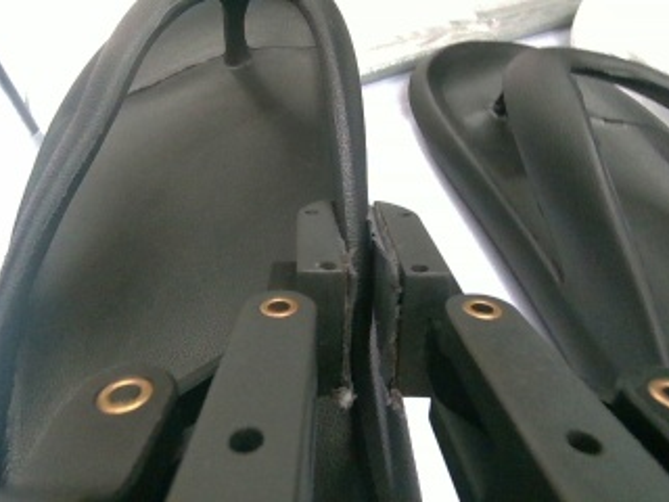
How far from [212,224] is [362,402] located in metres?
0.10

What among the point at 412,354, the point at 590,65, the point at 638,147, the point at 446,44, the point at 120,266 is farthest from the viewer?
the point at 446,44

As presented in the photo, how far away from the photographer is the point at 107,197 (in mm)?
172

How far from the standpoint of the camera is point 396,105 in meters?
0.26

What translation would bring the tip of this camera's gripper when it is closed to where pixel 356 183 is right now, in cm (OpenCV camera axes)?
(0.3, -1.3, 0.9)

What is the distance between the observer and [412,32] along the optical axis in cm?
29.8

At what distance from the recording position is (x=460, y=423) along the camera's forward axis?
73mm

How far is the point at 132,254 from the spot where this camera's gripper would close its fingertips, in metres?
0.09

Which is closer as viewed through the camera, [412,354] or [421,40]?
[412,354]

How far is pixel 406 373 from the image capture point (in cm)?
8.9

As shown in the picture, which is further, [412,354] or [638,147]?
[638,147]

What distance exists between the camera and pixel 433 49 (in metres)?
0.28

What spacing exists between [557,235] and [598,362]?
4.5 cm

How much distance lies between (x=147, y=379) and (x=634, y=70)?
208 millimetres

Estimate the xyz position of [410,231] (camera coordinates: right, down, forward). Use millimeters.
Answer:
(17, -4, 100)

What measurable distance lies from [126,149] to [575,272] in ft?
0.58

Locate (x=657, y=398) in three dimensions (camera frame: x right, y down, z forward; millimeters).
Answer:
(42, 19, 59)

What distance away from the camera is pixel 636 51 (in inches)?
9.52

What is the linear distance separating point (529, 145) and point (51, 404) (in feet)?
0.58

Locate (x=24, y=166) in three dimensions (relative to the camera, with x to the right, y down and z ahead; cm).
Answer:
(-15.3, -4.2, 21.8)

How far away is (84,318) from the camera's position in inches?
5.64

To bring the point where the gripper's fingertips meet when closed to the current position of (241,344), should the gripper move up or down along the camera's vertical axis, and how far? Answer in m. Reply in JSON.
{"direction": "down", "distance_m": 0.019}

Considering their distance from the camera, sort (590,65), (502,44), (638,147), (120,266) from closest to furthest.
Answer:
(120,266)
(590,65)
(638,147)
(502,44)

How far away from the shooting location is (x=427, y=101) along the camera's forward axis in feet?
0.76

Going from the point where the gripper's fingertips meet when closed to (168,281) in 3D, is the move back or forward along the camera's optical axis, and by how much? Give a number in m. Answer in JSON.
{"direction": "forward", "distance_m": 0.048}

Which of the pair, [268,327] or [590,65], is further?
[590,65]
